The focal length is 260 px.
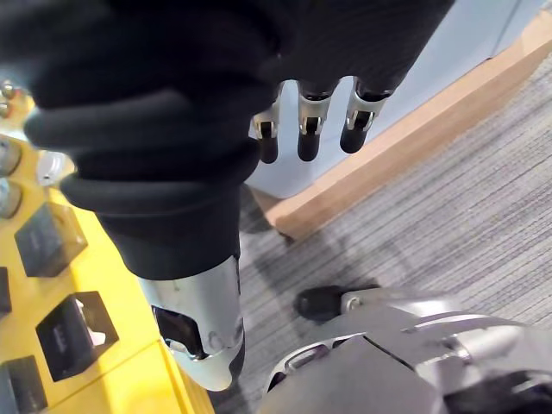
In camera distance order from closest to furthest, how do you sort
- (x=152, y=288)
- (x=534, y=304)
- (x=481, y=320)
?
(x=152, y=288) < (x=481, y=320) < (x=534, y=304)

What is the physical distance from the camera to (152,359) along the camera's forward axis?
0.38 metres

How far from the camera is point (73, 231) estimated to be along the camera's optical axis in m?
0.47

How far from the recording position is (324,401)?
0.11m

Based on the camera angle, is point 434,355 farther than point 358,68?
Yes

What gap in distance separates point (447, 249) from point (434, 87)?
0.30m

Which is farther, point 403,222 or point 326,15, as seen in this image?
point 403,222

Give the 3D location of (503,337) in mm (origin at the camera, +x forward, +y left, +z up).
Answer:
(116, -104, -54)

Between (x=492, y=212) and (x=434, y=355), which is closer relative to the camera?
(x=434, y=355)

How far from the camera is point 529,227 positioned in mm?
476

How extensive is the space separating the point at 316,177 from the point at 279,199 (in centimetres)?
6.4

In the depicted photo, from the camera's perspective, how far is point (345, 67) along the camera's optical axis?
65mm

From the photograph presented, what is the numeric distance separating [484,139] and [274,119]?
58.2 centimetres

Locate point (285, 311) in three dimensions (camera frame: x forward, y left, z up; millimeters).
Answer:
(567, -34, -204)

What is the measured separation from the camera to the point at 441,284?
0.49 meters

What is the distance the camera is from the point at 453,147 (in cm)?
53.3

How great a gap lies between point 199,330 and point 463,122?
59.4 cm

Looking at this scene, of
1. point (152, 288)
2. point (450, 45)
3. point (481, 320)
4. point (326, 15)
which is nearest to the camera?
point (326, 15)

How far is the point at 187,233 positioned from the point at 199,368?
0.06 meters

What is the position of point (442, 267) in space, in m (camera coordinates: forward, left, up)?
(0.499, -0.329, -0.095)

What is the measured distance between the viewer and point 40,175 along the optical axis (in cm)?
50.3

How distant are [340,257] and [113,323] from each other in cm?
42.4

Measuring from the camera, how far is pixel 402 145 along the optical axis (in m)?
0.41
